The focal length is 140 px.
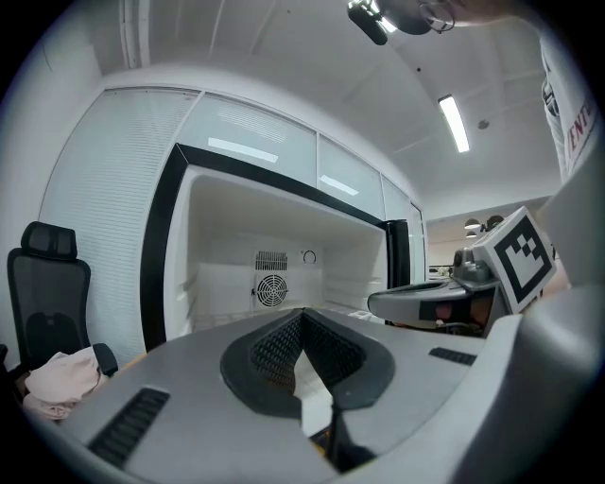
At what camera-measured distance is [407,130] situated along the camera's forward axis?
180.7 cm

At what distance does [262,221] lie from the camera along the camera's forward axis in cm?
23.4

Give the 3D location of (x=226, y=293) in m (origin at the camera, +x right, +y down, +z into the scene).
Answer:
(-0.166, 0.117, 0.281)

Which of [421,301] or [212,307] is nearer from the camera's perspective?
[421,301]

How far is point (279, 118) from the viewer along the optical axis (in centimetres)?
101.5

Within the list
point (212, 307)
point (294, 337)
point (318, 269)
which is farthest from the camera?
point (318, 269)

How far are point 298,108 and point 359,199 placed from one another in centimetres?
115.3

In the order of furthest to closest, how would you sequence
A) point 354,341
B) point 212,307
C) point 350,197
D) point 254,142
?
1. point 350,197
2. point 254,142
3. point 212,307
4. point 354,341

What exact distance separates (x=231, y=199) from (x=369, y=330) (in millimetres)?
178

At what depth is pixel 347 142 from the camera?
145.6cm

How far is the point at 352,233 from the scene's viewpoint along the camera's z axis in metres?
0.307

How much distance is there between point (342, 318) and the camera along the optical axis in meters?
0.088

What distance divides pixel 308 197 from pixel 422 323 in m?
0.184

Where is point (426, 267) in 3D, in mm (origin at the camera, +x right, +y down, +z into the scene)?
(2743, 608, 2522)

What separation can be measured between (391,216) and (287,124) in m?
1.672

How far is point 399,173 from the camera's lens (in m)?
2.246

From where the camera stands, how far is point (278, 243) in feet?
1.223

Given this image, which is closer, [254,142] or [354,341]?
[354,341]

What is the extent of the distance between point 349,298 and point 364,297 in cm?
4.6

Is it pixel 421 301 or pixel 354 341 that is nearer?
pixel 354 341

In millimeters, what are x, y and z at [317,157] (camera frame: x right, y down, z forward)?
(132, -737, 1153)

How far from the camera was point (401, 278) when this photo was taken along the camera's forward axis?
0.273 metres

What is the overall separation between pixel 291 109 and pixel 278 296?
63.52 inches
